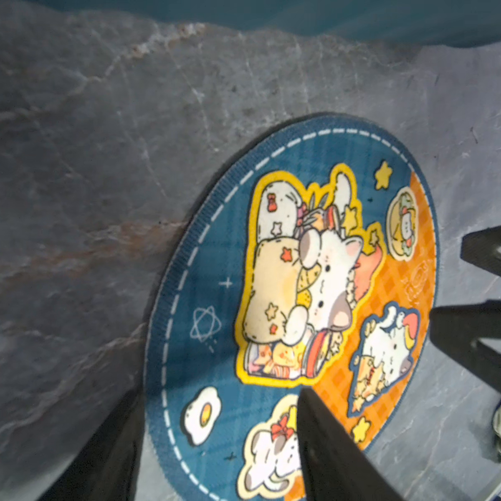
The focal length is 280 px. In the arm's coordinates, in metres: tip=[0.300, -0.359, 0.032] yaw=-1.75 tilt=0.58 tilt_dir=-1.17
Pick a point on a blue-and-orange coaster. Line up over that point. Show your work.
Blue-and-orange coaster: at (298, 289)
Where the gripper would land: (198, 387)
Gap right in the image ≈ 0.045 m
Gap up in the image ≈ 0.030 m
Image right, in the arm's axes = (cos(yaw), sin(yaw)) = (cos(-1.75), sin(-1.75)) = (-0.178, -0.984)
Image up, in the arm's axes = (-sin(yaw), cos(yaw)) = (0.984, -0.178)
Move = gap right · image right + gap up · image up = 0.045 · (-0.178, -0.984) + 0.030 · (0.984, -0.178) = (0.022, -0.050) m
Target = tip + move = (0.300, -0.359) + (0.022, -0.050) = (0.322, -0.409) m
Length of the move = √(0.022² + (-0.050)²) = 0.055 m
Already lined up (within 0.02 m)? 0.055 ≥ 0.02, so no
